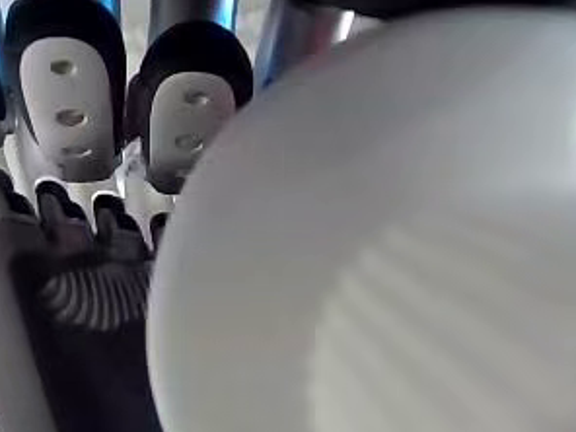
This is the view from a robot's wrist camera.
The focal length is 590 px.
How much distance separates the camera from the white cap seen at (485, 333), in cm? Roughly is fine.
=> 6 cm.
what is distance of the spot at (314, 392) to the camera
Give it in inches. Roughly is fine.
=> 3 in.
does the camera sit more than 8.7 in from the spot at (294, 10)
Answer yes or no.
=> No.
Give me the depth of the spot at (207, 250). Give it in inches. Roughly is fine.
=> 3 in.
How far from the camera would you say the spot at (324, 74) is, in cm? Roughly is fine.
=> 7 cm.
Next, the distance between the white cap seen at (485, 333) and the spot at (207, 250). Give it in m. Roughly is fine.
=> 0.03 m.
